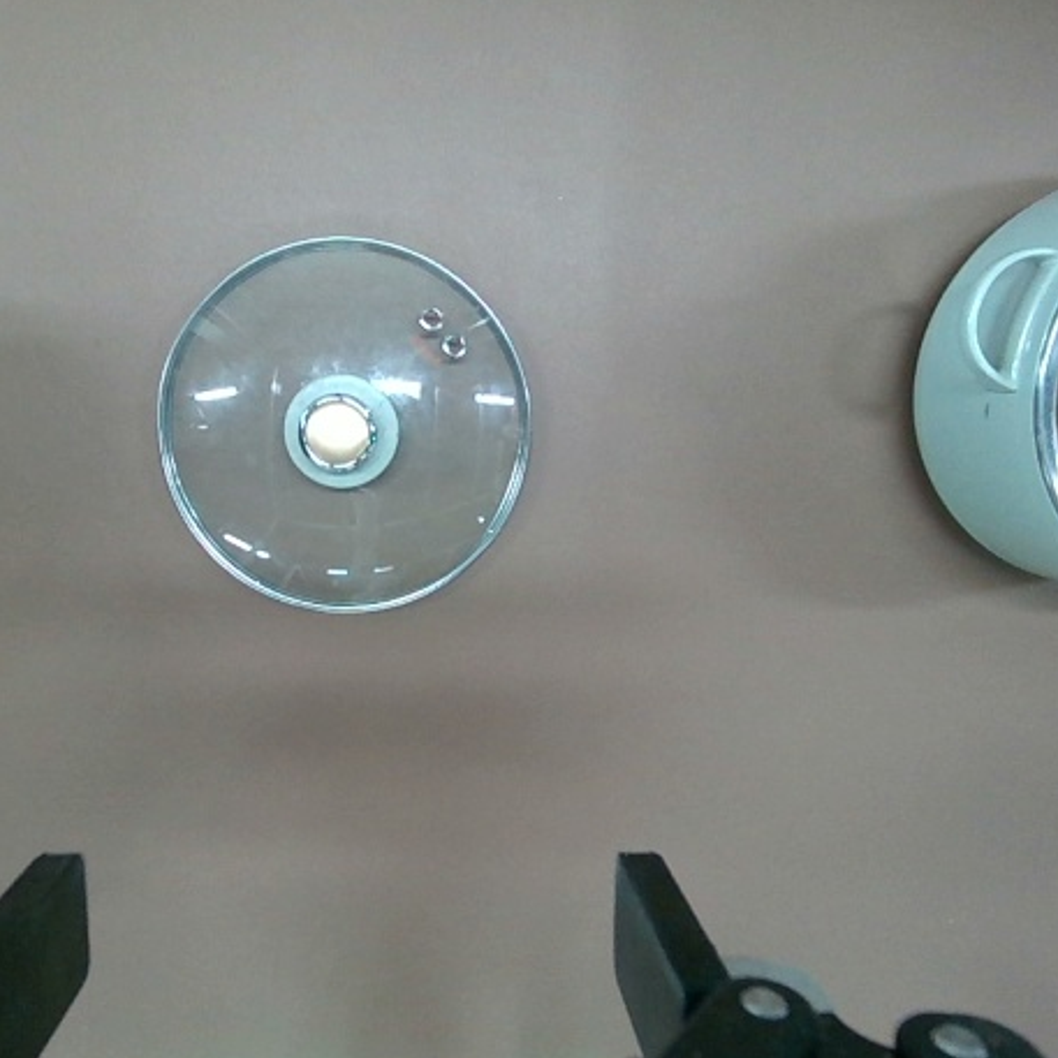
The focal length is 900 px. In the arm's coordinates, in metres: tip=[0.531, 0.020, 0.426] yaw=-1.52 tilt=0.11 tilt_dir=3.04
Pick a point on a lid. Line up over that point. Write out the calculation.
Lid: pixel (343, 420)
Where the gripper would land: (404, 500)
Gap right in the picture ≈ -0.033 m
Gap up in the picture ≈ 0.057 m
Picture right, in the arm's axes = (cos(yaw), sin(yaw)) = (cos(-1.52), sin(-1.52)) = (0.051, -0.999)
Picture up, in the arm's axes = (-sin(yaw), cos(yaw)) = (0.999, 0.051)
Move = gap right × picture right + gap up × picture up = -0.033 × (0.051, -0.999) + 0.057 × (0.999, 0.051) = (0.055, 0.036) m
New position = tip + move = (0.531, 0.020) + (0.055, 0.036) = (0.586, 0.056) m
Distance to move = √(0.055² + 0.036²) = 0.066 m
Lined up before moving (within 0.02 m)? 0.066 ≥ 0.02, so no
